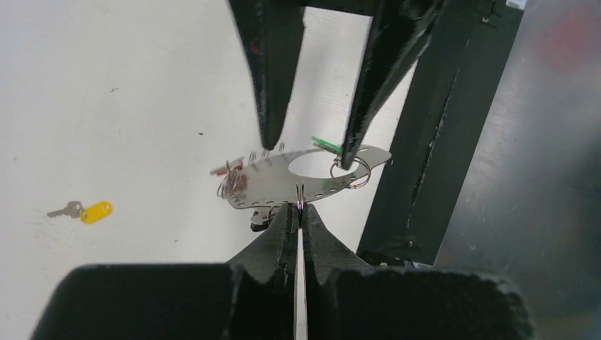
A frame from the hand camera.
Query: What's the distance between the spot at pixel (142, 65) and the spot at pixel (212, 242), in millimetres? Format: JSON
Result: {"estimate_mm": 278}
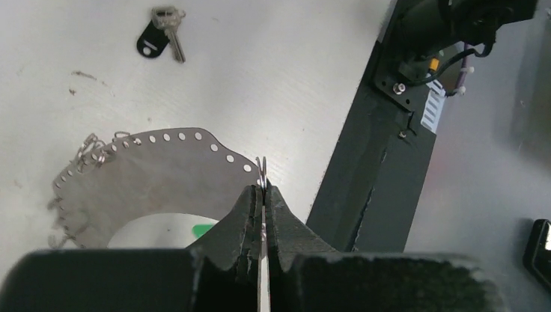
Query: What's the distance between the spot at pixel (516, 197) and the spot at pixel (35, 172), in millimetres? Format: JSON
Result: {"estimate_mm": 577}
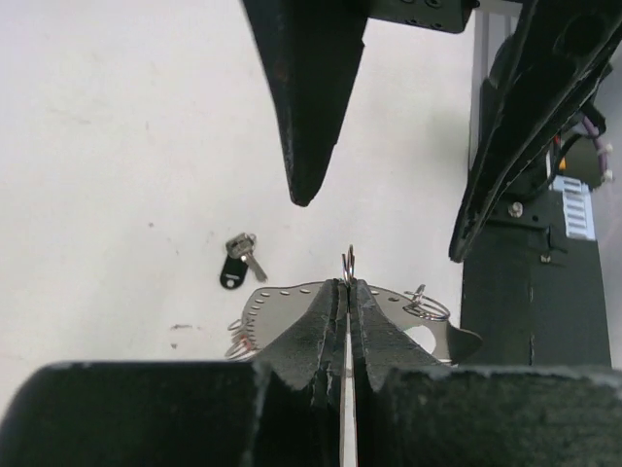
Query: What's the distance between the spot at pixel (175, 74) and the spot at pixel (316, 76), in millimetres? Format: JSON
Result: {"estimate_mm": 426}
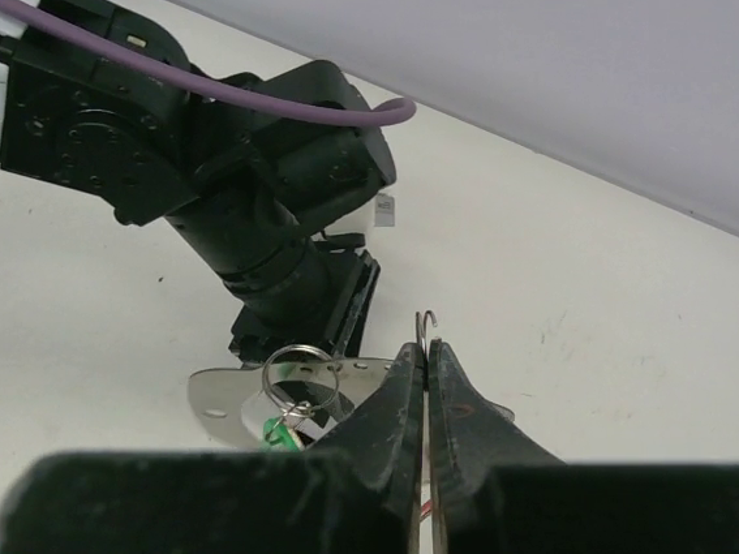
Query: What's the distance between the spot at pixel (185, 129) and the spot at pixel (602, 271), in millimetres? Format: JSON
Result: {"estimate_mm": 482}
